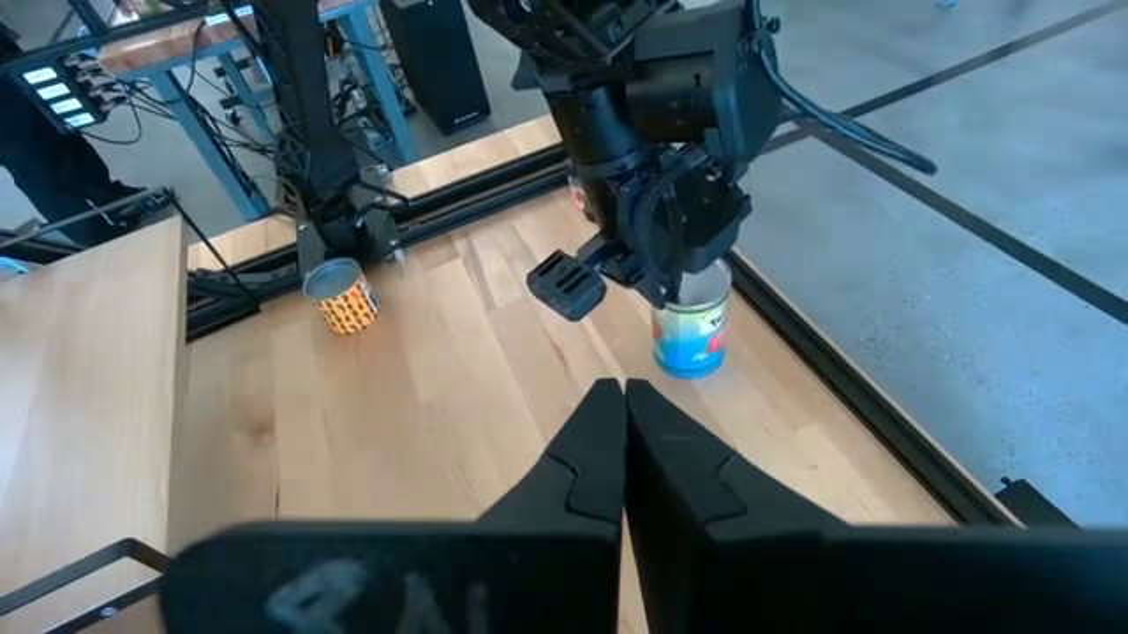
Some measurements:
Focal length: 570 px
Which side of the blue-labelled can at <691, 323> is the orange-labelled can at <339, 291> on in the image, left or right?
left
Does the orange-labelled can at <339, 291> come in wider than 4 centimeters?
yes
